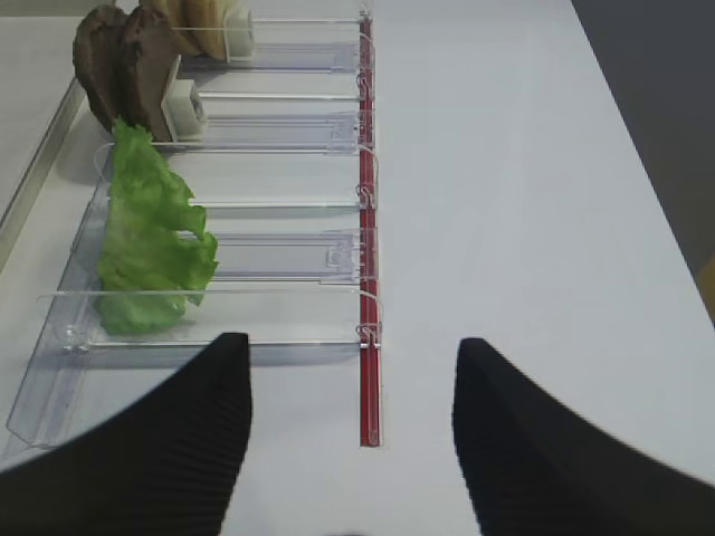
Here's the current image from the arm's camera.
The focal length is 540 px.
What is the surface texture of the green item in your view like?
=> Ruffled and crinkled, like lettuce
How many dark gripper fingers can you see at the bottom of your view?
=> Two
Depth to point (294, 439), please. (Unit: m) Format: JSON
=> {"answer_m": 0.286}
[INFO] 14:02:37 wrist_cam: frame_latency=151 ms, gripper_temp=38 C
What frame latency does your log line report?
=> The log reports a frame latency of 151 ms.
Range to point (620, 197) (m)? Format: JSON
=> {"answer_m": 0.390}
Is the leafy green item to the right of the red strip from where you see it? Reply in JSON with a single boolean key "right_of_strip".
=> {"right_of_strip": false}
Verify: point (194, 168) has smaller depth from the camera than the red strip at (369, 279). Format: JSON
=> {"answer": false}
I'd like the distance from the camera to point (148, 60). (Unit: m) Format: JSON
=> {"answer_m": 0.352}
